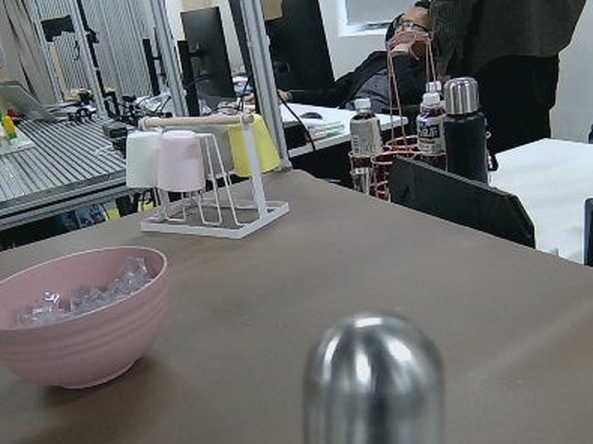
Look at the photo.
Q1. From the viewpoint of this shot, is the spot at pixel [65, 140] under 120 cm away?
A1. No.

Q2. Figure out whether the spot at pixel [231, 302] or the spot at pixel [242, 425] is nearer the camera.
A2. The spot at pixel [242, 425] is the nearer one.

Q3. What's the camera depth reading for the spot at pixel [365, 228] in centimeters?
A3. About 99.4 cm.

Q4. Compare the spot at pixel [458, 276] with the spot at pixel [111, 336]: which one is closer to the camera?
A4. Closer: the spot at pixel [111, 336]

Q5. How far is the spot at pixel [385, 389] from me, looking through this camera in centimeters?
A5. Around 9.7 cm.

